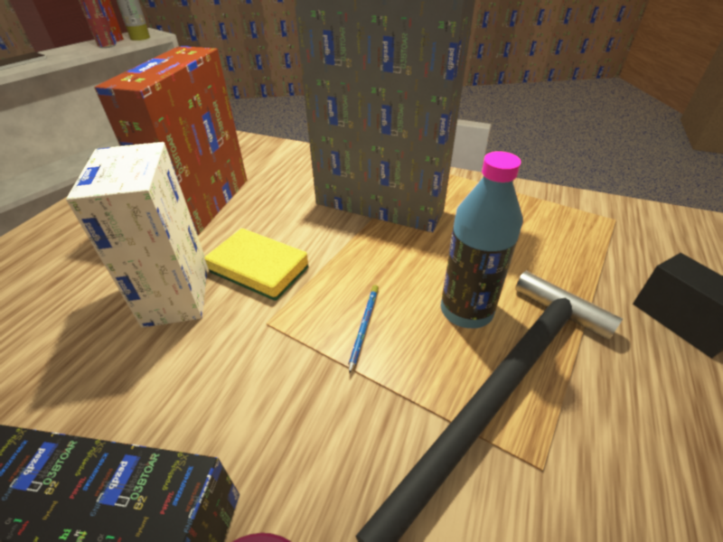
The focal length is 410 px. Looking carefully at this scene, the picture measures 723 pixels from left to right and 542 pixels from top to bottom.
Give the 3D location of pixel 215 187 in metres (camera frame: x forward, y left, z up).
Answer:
(0.616, 0.218, 0.125)

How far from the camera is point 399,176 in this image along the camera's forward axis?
0.55 m

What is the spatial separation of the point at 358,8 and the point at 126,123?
0.29 metres

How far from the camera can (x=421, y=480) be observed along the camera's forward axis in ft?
1.04

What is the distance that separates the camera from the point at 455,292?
0.43 m

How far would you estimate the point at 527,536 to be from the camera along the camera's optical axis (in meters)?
0.31

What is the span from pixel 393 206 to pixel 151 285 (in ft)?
1.07

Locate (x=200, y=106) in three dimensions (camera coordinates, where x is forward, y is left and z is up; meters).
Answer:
(0.550, 0.215, 0.220)

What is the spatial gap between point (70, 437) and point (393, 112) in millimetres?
447

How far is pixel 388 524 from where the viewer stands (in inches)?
11.68

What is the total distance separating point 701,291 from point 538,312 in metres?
0.15

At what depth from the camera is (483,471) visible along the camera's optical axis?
34.9 centimetres

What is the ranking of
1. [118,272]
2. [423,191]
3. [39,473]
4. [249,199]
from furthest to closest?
[249,199] → [423,191] → [118,272] → [39,473]

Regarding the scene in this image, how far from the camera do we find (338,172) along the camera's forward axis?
23.14 inches

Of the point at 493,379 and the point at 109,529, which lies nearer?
the point at 109,529

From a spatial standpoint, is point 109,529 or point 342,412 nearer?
point 109,529

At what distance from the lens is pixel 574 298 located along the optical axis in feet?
1.49
